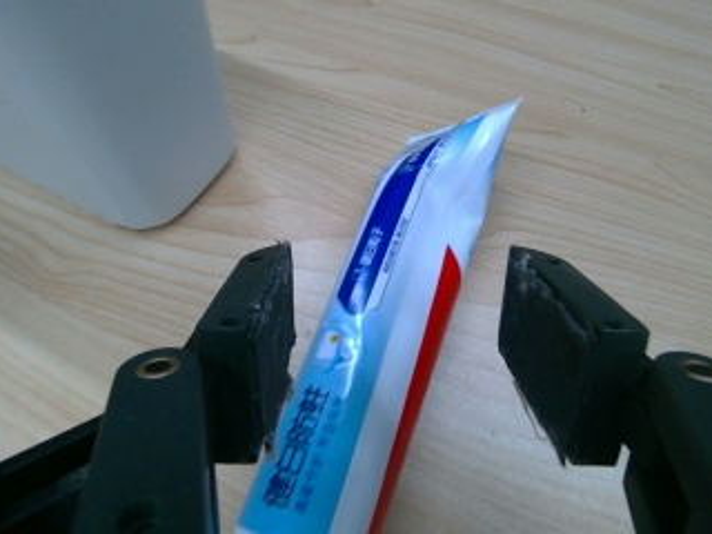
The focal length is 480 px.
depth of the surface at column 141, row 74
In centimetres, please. 15.4 centimetres
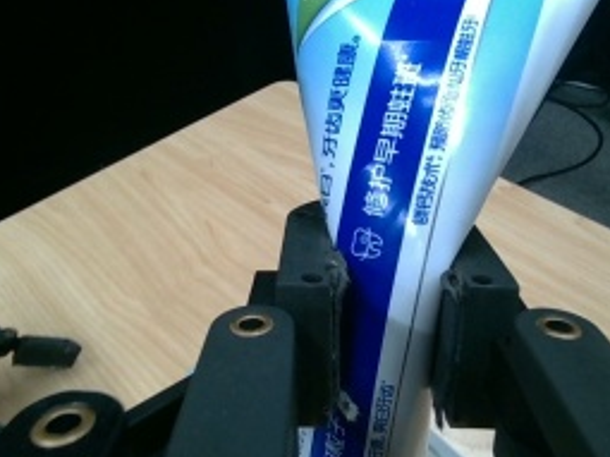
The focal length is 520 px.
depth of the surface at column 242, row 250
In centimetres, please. 45.3 centimetres
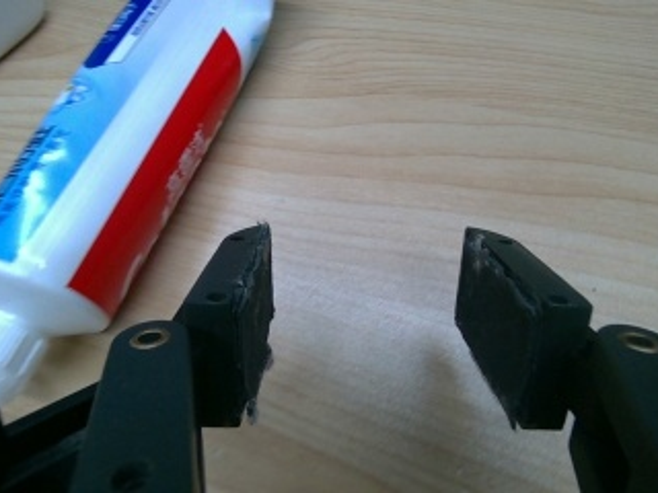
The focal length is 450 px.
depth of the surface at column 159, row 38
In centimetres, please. 14.1 centimetres
